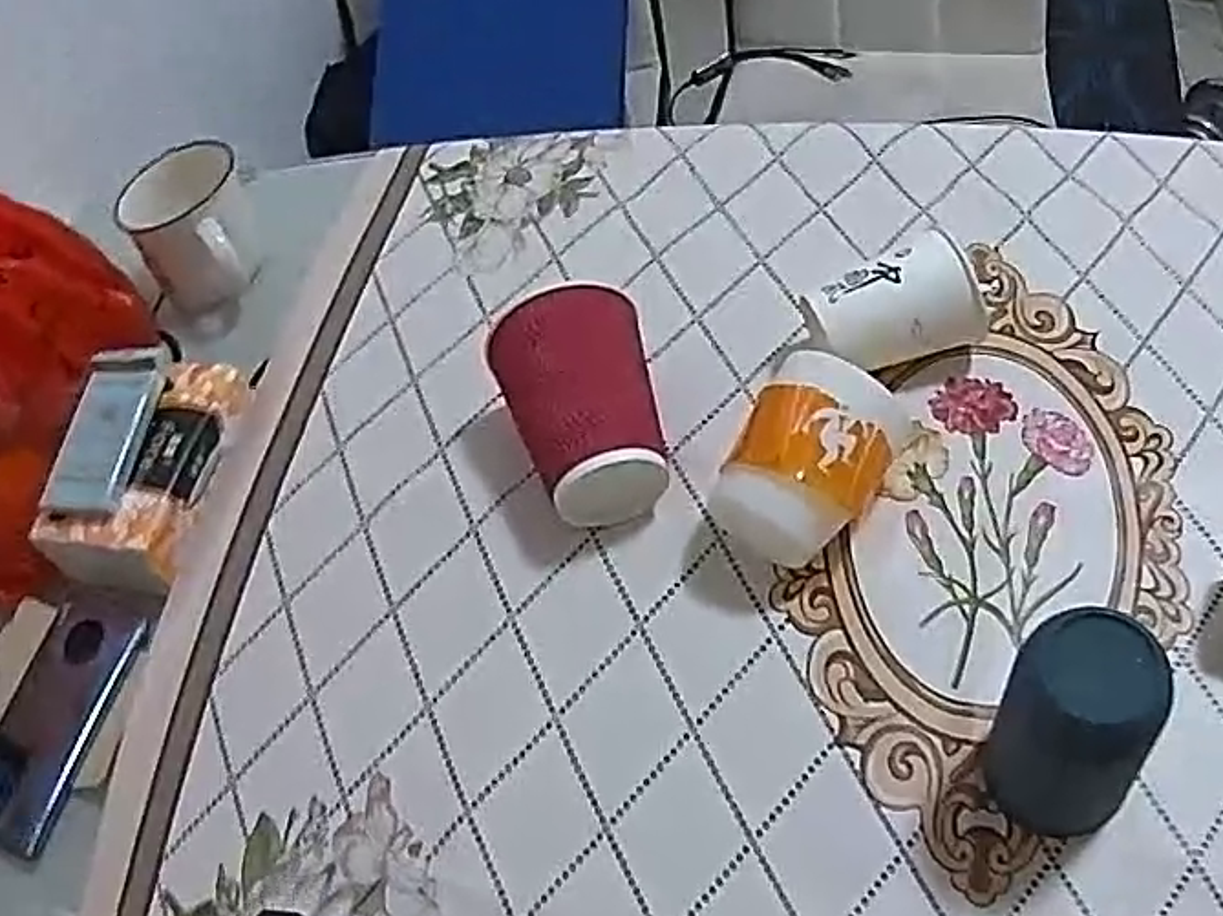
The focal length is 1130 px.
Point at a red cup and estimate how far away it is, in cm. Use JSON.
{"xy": [567, 346], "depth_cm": 56.3}
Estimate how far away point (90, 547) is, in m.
0.553
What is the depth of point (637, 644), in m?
0.559
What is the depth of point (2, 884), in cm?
50.1
